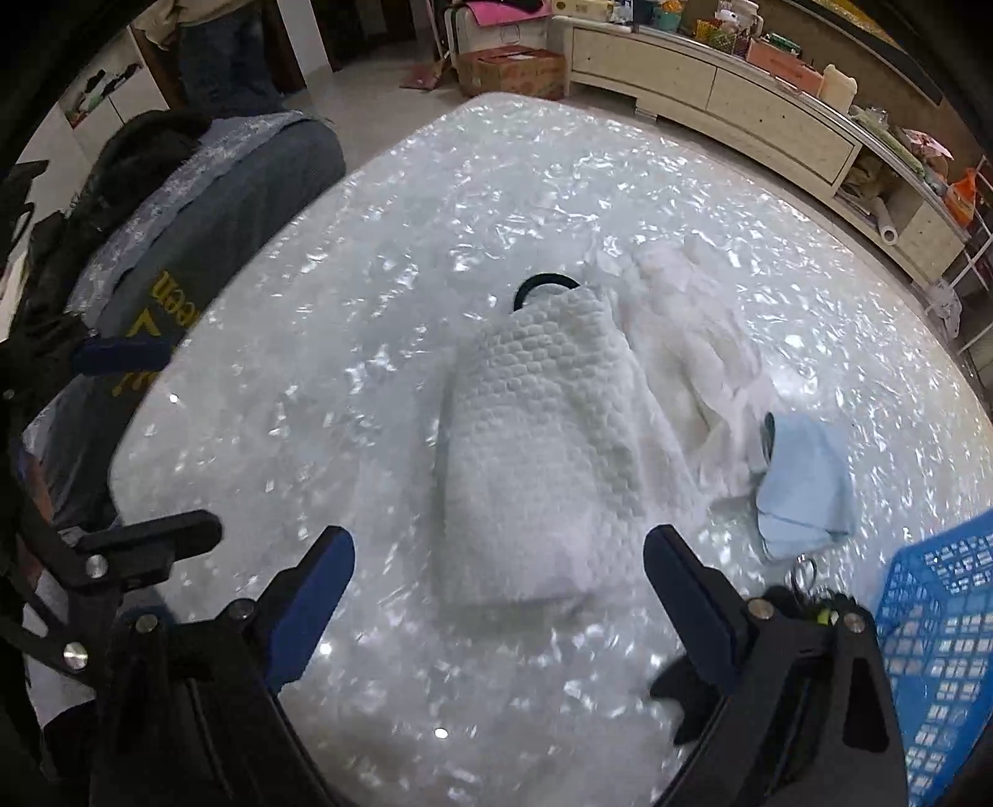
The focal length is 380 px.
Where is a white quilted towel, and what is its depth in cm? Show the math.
Location: (566, 460)
Edge pixels: (443, 501), (661, 409)
Size in pixels = √((661 - 443)² + (501 - 409)²) = 237 px
Real size ≈ 9.1 cm
Distance from the camera = focal length × real size / size in pixels = 380 × 9.1 / 237 = 14.6 cm
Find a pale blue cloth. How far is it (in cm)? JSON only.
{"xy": [805, 500], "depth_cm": 14.7}
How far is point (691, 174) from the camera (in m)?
0.25
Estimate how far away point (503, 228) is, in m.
0.23
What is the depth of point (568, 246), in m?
0.22
